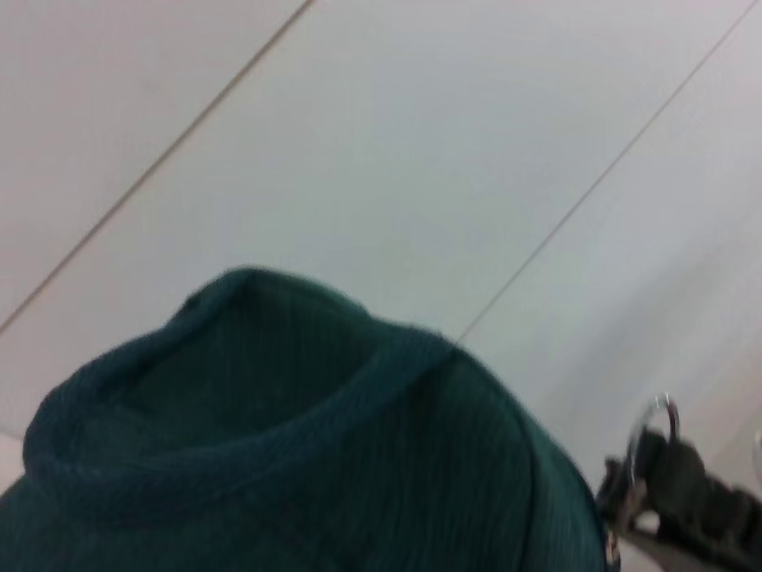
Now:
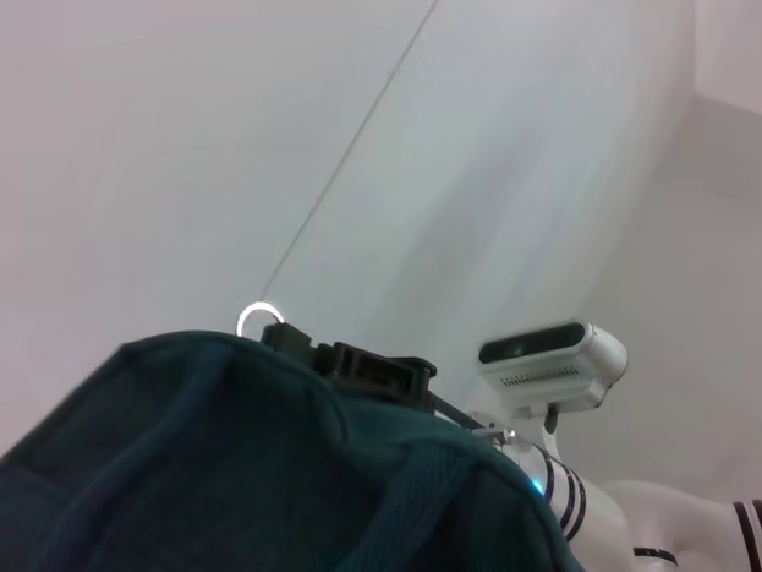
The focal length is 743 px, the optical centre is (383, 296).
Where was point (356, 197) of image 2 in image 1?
[549, 278]
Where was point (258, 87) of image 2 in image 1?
[487, 161]
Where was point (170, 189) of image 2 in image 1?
[386, 246]
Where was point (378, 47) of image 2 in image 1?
[606, 135]
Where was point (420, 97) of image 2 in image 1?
[634, 188]
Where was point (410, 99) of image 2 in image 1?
[624, 189]
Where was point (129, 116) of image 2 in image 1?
[368, 176]
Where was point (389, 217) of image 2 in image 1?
[576, 301]
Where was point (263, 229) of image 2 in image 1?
[457, 296]
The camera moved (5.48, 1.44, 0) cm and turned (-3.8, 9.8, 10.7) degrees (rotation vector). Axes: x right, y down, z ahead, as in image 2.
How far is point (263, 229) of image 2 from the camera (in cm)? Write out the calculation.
Same point in image 1: (457, 296)
Lens distortion: small
With the camera's turn undone = (457, 296) rotated by (3.8, -9.8, -10.7) degrees = (324, 245)
Shift in x = 324 - 263 = 61 px
Pixels from centre = 324 - 383 = -59 px
Depth = (focal length × move right - pixels from centre × move ahead) / shift = (743 × 5.48 - (-59) × 0) / 61 = (4071.64 - 0) / 61 = 4071.64 / 61 = 66.7 cm
